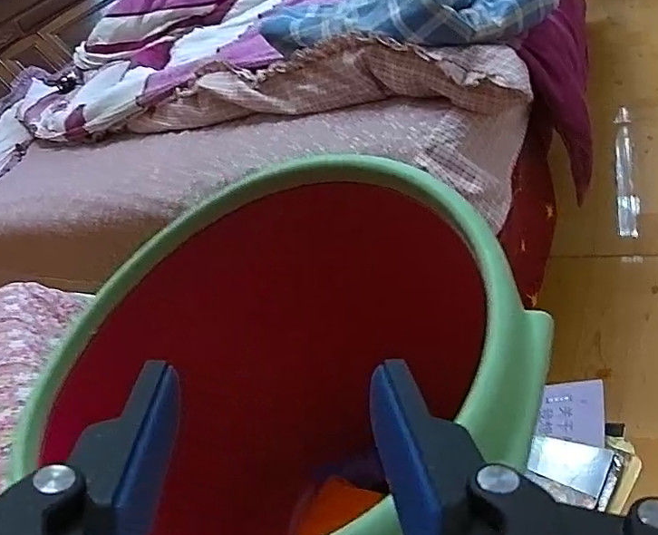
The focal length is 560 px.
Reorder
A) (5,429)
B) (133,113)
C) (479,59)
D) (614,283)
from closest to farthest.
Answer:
(5,429) < (479,59) < (614,283) < (133,113)

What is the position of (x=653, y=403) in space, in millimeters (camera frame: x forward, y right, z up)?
(701, 478, -202)

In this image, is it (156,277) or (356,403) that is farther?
(356,403)

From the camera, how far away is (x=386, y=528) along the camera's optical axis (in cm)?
14.9

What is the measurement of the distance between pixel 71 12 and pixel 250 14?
1.508 meters

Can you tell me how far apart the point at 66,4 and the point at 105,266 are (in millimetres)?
2083

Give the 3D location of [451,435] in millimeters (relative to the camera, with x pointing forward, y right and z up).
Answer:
(95, 22, -30)

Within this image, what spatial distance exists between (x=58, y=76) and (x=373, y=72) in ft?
6.625

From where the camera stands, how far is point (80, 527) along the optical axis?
7.3cm

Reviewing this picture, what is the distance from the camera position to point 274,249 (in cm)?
33.7

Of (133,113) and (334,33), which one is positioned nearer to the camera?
(334,33)

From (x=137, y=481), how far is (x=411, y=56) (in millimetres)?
582

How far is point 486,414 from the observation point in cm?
17.0

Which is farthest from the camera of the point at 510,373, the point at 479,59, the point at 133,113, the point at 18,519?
the point at 133,113

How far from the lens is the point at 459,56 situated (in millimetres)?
577

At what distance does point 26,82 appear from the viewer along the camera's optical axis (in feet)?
6.700

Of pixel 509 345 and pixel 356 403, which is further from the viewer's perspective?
pixel 356 403

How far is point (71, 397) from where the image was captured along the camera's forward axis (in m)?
0.276

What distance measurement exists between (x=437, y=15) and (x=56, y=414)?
53.8cm

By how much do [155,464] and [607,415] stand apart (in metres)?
0.786

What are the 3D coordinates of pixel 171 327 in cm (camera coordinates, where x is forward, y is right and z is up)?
(33.5, -9.7, -3.8)

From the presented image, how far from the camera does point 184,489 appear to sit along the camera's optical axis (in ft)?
1.123

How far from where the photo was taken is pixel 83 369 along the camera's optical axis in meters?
0.290
